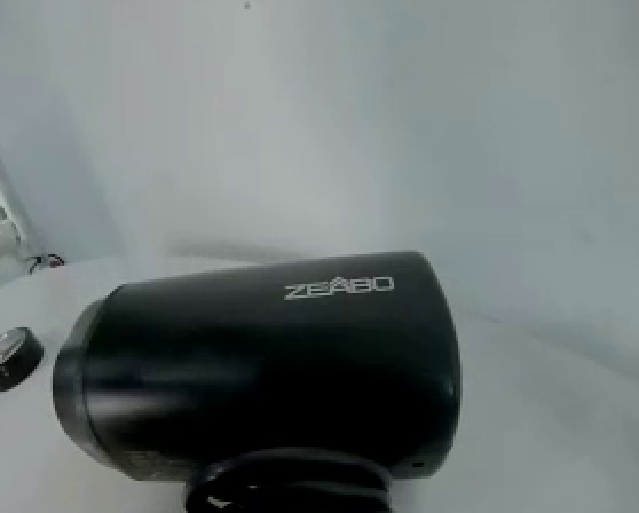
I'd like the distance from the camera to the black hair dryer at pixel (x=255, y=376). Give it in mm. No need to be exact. 86 mm
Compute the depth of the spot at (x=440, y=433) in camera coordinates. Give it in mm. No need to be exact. 82 mm
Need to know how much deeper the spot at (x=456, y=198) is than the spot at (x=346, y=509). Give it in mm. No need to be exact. 212 mm
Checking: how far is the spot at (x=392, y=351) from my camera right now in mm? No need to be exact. 87 mm
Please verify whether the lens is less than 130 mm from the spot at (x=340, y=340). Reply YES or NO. YES
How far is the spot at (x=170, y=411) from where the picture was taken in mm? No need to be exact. 85 mm
